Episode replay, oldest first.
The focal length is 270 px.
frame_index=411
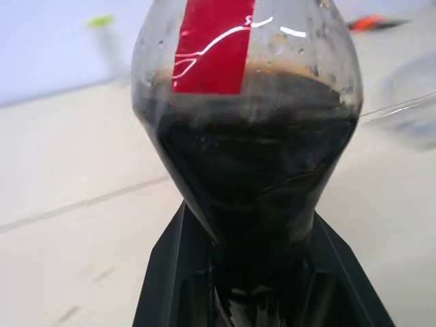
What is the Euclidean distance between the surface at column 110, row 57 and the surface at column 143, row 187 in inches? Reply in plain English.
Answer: They're about 15.2 inches apart.
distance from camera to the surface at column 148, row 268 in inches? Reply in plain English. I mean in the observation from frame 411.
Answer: Close to 2.5 inches.
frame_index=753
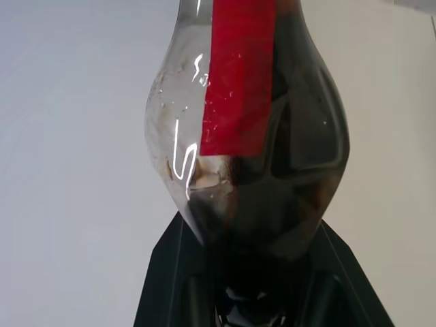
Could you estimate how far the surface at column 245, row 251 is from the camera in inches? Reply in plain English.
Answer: The camera is 2.5 inches from the surface at column 245, row 251.
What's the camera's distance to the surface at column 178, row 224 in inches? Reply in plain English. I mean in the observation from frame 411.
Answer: Roughly 2.8 inches.
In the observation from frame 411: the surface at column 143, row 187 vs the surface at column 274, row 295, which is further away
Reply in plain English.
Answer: My answer is the surface at column 143, row 187.
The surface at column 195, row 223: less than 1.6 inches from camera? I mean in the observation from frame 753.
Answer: no
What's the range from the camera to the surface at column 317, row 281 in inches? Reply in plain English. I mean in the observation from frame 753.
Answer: The camera is 2.5 inches from the surface at column 317, row 281.
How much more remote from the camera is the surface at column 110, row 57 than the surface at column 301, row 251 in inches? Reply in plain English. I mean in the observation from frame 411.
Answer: Around 17.2 inches deeper.
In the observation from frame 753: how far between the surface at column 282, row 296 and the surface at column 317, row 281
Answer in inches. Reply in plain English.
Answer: roughly 0.4 inches
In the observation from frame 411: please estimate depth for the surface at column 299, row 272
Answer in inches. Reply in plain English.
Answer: It's roughly 2.6 inches from the lens.
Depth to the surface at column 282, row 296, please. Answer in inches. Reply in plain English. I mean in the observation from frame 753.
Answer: The depth is 2.7 inches.
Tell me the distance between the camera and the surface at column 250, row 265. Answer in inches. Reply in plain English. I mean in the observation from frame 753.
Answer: The camera is 2.6 inches from the surface at column 250, row 265.
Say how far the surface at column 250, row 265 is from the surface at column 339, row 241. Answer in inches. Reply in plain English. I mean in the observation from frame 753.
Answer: Around 1.0 inches.
